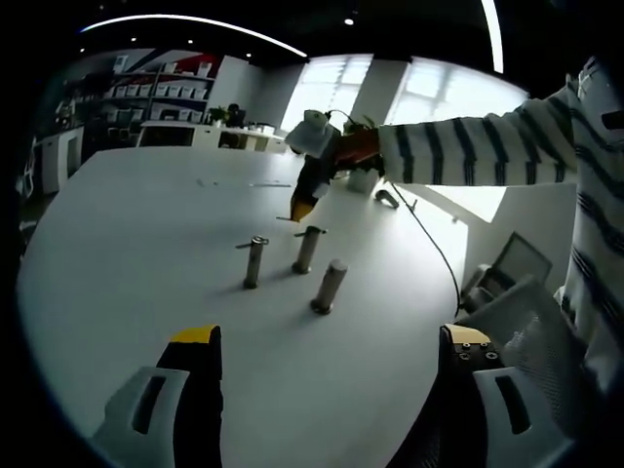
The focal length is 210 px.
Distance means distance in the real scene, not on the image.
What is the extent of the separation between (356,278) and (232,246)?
195 mm

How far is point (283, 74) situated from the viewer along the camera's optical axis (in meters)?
3.783

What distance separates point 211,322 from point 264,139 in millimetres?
3407

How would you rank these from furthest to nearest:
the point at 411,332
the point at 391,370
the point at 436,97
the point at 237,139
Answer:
the point at 237,139, the point at 436,97, the point at 411,332, the point at 391,370

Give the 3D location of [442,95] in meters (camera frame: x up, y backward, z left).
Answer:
(1.849, -1.874, -1.494)

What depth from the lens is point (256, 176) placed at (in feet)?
2.026

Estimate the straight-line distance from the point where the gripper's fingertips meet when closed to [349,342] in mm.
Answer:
106

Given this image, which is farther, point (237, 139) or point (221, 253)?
point (237, 139)

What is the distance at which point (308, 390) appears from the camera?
0.463ft

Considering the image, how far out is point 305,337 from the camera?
7.56 inches

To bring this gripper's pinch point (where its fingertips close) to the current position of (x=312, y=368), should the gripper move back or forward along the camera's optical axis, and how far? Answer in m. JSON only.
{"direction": "forward", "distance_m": 0.047}

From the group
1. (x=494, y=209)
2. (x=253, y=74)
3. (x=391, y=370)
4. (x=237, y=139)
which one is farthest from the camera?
(x=253, y=74)

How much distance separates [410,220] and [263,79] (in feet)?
19.357

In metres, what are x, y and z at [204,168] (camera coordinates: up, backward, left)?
(0.222, -0.545, 0.389)

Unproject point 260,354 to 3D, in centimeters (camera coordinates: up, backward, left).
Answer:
(-10.5, -15.8, 5.9)

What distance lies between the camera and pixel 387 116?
2381mm

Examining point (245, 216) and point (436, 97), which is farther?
point (436, 97)

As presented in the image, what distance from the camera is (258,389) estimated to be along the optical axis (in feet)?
0.417

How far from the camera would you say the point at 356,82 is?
2.699 m

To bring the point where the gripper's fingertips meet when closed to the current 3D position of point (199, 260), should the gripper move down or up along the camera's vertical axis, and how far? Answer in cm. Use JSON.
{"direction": "up", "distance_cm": 2.9}

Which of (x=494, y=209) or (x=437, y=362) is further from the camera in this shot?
(x=494, y=209)

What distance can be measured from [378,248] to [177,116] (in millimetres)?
5325

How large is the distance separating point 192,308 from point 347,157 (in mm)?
315

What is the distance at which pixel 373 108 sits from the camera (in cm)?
248.3

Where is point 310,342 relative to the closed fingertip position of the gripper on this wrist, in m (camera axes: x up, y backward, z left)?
(-0.047, -0.073, 0.020)

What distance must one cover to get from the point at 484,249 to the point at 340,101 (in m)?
3.111

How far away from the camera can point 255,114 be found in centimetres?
455.4
